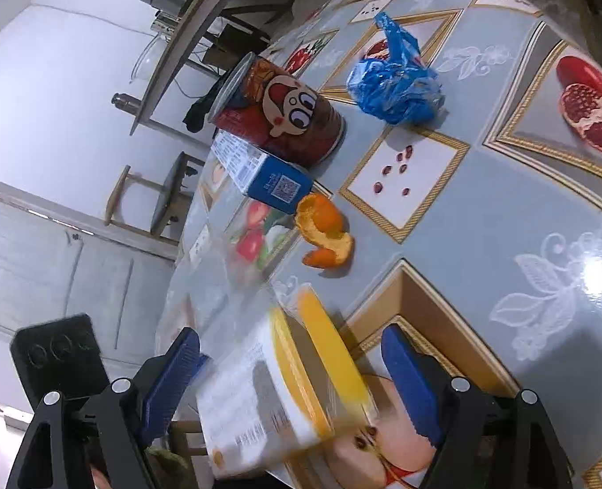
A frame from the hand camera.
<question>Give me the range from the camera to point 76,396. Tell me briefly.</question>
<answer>13.0 cm from the camera.</answer>
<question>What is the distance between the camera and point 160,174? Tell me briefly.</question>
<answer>It's 151.7 cm away.</answer>
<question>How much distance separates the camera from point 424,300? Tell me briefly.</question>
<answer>Close to 11.4 cm.</answer>
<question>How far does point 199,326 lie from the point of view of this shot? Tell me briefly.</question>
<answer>Approximately 28.4 cm.</answer>
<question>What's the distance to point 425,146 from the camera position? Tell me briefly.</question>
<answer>Looks like 14.0 cm.</answer>
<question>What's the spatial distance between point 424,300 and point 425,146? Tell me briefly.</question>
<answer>~8.8 cm</answer>
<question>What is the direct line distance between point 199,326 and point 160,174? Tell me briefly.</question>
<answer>Roughly 155.1 cm in a straight line.</answer>
